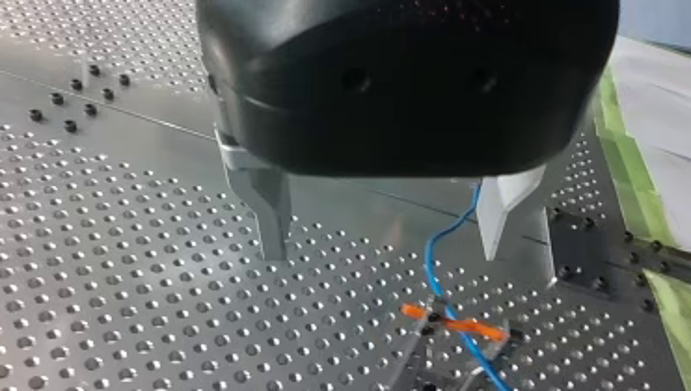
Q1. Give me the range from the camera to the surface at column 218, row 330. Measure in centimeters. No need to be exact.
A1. Around 35 centimetres.

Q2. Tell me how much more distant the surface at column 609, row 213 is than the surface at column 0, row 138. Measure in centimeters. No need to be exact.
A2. Around 12 centimetres.

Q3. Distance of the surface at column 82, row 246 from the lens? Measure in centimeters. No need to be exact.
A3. Around 38 centimetres.

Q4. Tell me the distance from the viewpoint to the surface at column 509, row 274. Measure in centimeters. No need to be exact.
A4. Around 46 centimetres.

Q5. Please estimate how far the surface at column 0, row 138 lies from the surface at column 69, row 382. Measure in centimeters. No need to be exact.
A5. Around 23 centimetres.

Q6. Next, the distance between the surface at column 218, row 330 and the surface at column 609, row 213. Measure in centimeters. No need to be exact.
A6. Around 41 centimetres.

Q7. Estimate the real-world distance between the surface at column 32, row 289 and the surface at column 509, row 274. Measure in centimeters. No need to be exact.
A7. Around 34 centimetres.

